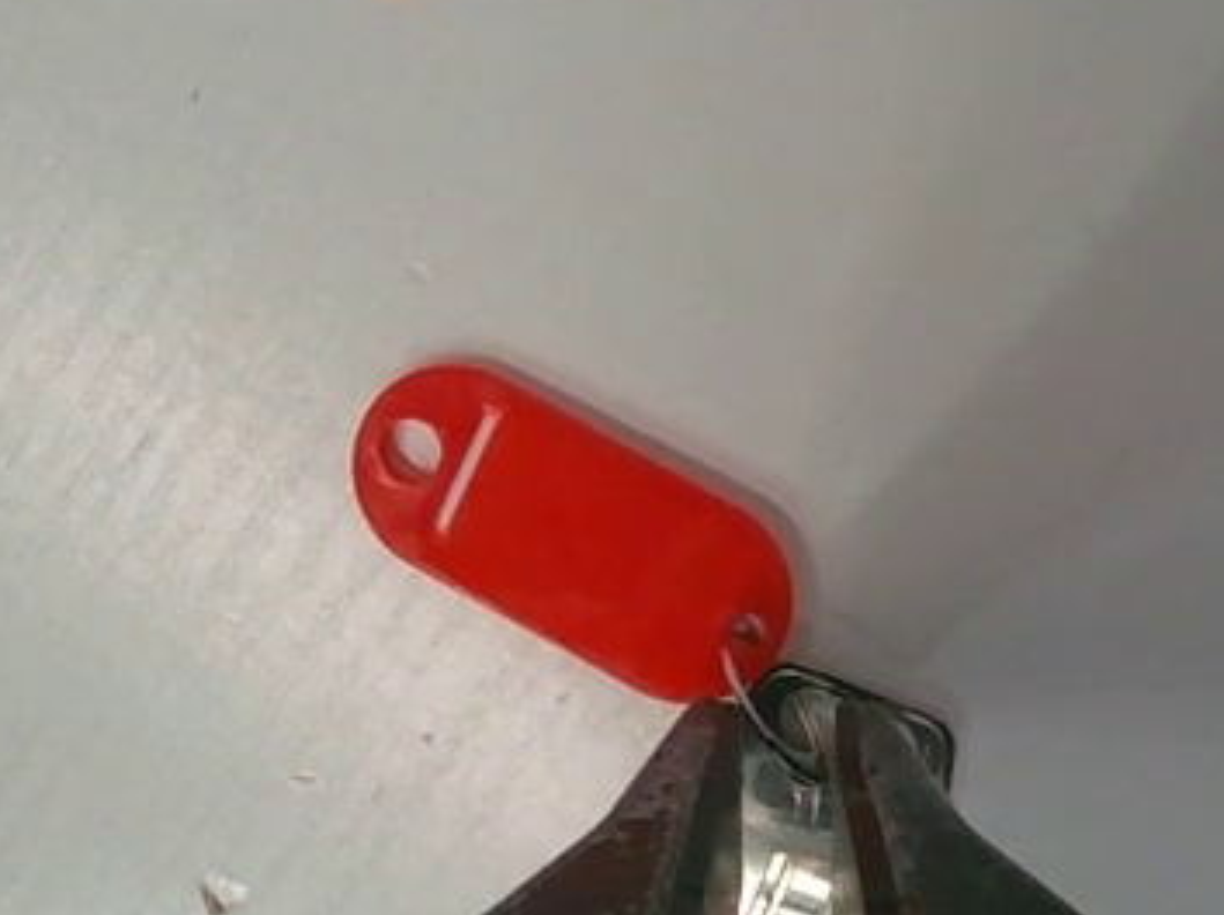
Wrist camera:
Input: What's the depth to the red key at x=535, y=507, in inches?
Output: ~6.0 in
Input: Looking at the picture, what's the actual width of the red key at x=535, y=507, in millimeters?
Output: ~22 mm
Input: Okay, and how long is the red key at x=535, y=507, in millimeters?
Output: ~49 mm
